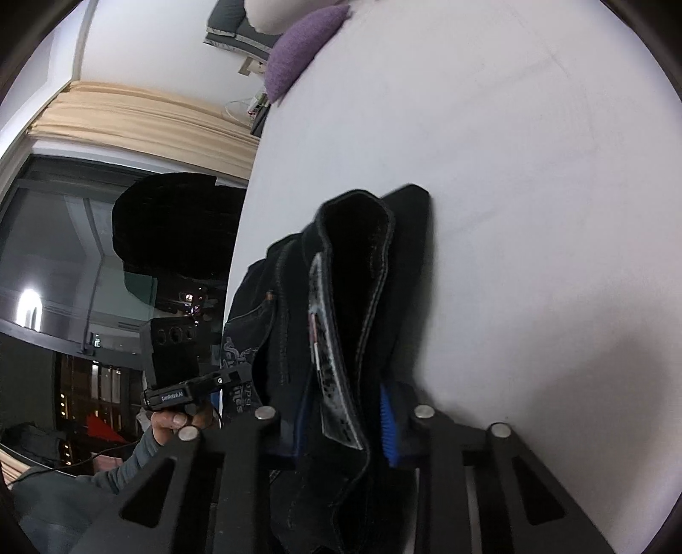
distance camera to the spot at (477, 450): 6 centimeters
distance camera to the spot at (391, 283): 11 centimeters
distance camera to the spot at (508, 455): 5 centimeters
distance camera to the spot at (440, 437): 6 centimeters
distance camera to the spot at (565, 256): 7 centimeters
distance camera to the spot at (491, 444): 6 centimeters
